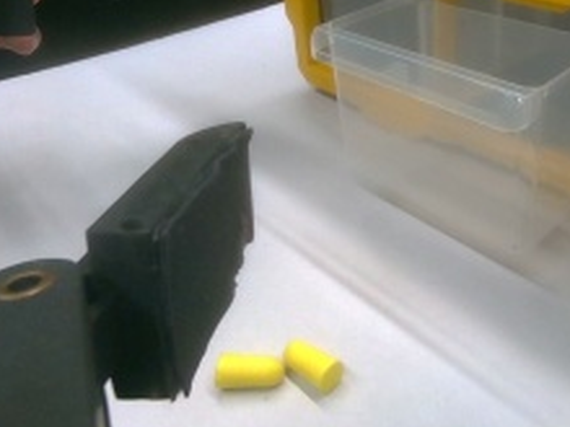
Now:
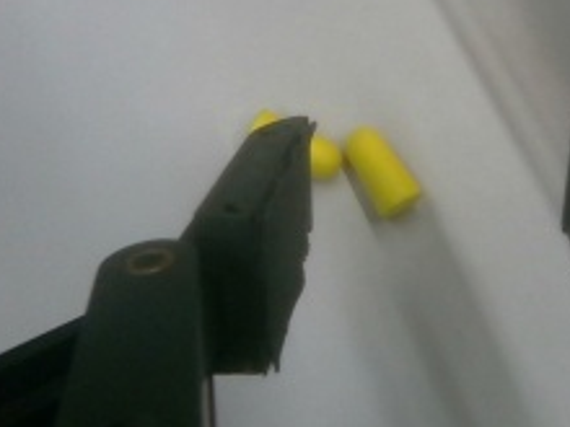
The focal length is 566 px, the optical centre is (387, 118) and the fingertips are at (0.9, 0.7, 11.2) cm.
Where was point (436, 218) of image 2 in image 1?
[359, 379]
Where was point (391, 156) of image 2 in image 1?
[314, 347]
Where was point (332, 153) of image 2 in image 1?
[277, 366]
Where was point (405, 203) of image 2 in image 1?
[331, 373]
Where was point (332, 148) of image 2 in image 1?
[276, 362]
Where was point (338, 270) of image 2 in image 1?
out of view
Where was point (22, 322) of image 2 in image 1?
out of view
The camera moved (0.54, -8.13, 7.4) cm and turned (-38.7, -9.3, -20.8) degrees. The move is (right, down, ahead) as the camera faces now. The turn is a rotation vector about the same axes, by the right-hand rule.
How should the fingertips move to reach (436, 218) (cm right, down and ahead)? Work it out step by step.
Match in image 1: (359, 379)
Lens distortion: small
Corrected for the turn = (359, 379) rotated by (38.7, 9.3, 20.8) degrees = (435, -24)
Parallax in y = -24 − 218 = -242 px
Pixels from centre = -24 − 118 = -142 px
Depth = (focal length × move down − pixels from centre × move ahead) ÷ parallax = (566 × (-8.13) − (-142) × 7.4) ÷ (-242) = (-4601.58 − (-1050.8)) ÷ (-242) = -3550.78 ÷ (-242) = 14.7 cm
Right of the camera = (x − centre x) × depth ÷ focal length = (436 − 387) × 14.7 ÷ 566 = 1.3 cm
Down from the camera = (y − centre y) × depth ÷ focal length = (218 − 118) × 14.7 ÷ 566 = 2.6 cm
Offset = (right, down, depth) − fingertips = (1.3, 2.6, 14.7) − (0.9, 0.7, 11.2) = (0.4, 1.9, 3.5) cm
If I closed now, would that point be between the fingertips? no
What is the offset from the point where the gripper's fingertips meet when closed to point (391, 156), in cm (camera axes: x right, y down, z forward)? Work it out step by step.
Match in image 1: (314, 347)
Lens distortion: small
Corrected for the turn = (314, 347) rotated by (38.7, 9.3, 20.8) degrees = (405, -67)
Parallax in y = -67 − 156 = -223 px
Pixels from centre = -67 − 118 = -185 px
Depth = (focal length × move down − pixels from centre × move ahead) ÷ parallax = (566 × (-8.13) − (-185) × 7.4) ÷ (-223) = (-4601.58 − (-1369)) ÷ (-223) = -3232.58 ÷ (-223) = 14.5 cm
Right of the camera = (x − centre x) × depth ÷ focal length = (391 − 387) × 14.5 ÷ 566 = 0.1 cm
Down from the camera = (y − centre y) × depth ÷ focal length = (156 − 118) × 14.5 ÷ 566 = 1.0 cm
Offset = (right, down, depth) − fingertips = (0.1, 1.0, 14.5) − (0.9, 0.7, 11.2) = (-0.8, 0.3, 3.3) cm
If I closed now, would that point be between the fingertips? no
